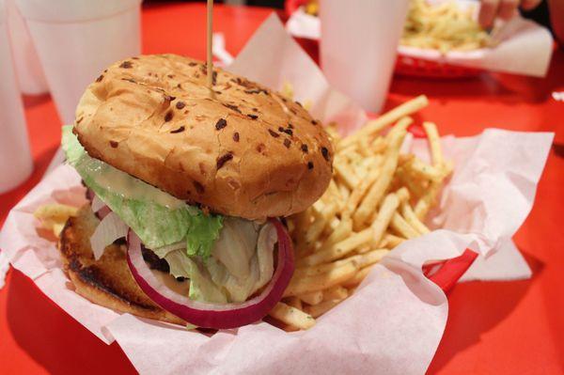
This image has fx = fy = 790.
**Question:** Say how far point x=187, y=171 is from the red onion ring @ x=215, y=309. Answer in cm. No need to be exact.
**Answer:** The real-world distance between point x=187, y=171 and the red onion ring @ x=215, y=309 is approximately 7 centimetres.

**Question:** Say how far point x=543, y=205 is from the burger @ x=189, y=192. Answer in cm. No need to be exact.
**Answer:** The real-world distance between point x=543, y=205 and the burger @ x=189, y=192 is approximately 27 centimetres.

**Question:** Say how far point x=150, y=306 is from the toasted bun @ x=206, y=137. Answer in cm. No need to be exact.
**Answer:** The real-world distance between point x=150, y=306 and the toasted bun @ x=206, y=137 is approximately 9 centimetres.

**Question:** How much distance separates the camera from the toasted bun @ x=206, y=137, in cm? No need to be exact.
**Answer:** The estimated depth of the toasted bun @ x=206, y=137 from the camera is 35 centimetres.

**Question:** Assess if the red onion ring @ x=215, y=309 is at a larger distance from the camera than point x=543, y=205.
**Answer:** No

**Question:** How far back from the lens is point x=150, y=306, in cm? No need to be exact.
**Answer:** In this image, the depth of point x=150, y=306 is roughly 37 centimetres.

